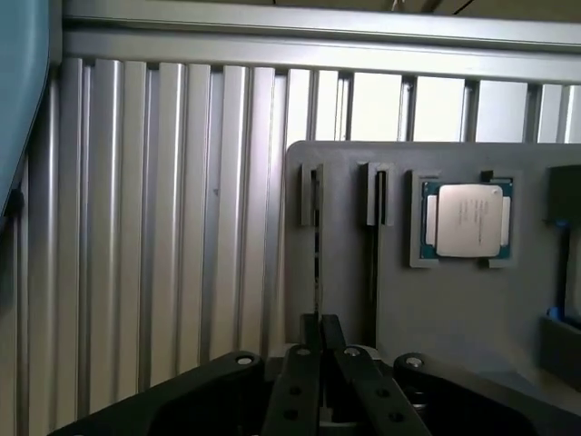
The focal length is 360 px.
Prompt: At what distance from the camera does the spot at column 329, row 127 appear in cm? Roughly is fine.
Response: About 22 centimetres.

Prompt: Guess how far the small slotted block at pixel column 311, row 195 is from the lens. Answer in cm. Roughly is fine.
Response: About 21 centimetres.

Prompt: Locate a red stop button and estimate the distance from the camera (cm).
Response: No red stop button in view.

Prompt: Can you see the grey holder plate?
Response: Yes.

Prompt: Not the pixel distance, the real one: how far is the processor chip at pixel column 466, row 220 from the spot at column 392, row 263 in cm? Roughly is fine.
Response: About 5 centimetres.

